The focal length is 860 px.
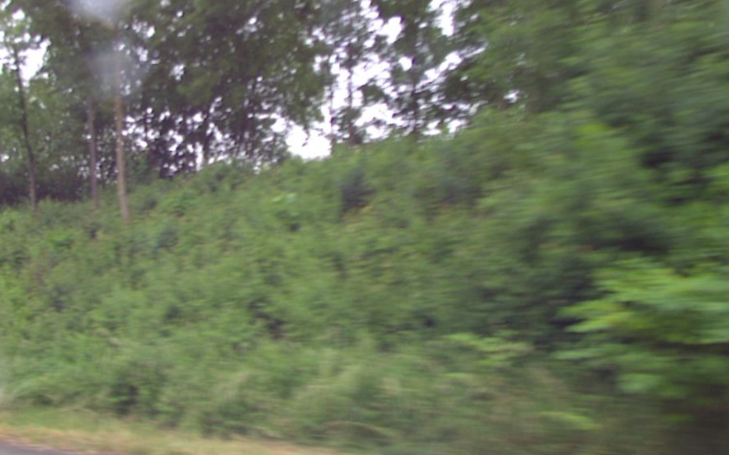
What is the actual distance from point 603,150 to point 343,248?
493 cm

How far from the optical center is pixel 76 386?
1144 cm

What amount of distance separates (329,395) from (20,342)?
7.88m

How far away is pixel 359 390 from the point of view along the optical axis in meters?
8.80

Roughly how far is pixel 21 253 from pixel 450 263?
11.0 metres

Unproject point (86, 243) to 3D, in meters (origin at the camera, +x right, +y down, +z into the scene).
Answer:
(-5.68, 0.27, 17.16)

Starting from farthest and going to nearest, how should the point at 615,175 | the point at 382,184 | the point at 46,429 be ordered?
the point at 382,184
the point at 46,429
the point at 615,175

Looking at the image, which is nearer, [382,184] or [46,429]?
[46,429]

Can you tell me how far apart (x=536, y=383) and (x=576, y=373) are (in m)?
0.41

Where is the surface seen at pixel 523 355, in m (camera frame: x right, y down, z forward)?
(1.54, 1.25, 8.95)

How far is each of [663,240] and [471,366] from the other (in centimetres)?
217

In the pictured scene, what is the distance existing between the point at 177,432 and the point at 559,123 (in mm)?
5412

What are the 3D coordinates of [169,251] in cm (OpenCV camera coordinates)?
(-345, 39, 1510)

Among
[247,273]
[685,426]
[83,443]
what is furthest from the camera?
[247,273]

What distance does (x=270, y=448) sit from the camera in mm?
9214

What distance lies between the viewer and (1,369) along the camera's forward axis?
12297 millimetres

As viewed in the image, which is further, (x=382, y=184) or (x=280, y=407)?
(x=382, y=184)

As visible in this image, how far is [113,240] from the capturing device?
54.2ft

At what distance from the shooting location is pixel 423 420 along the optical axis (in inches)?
331

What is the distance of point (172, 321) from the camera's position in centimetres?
1261

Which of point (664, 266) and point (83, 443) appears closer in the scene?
point (664, 266)

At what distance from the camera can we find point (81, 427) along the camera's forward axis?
10387 mm

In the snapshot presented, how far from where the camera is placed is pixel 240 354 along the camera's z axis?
11.1 metres
